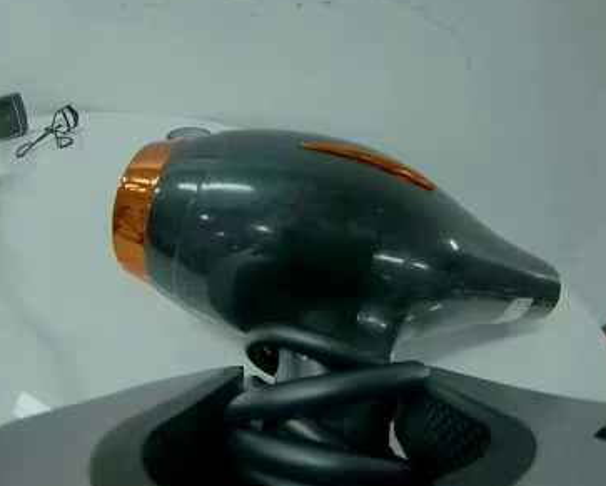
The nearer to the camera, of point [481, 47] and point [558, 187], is point [481, 47].
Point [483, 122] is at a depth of eleven inches.
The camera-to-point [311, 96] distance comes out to twelve inches.
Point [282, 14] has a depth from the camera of ten inches.
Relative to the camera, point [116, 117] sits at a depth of thirteen inches.
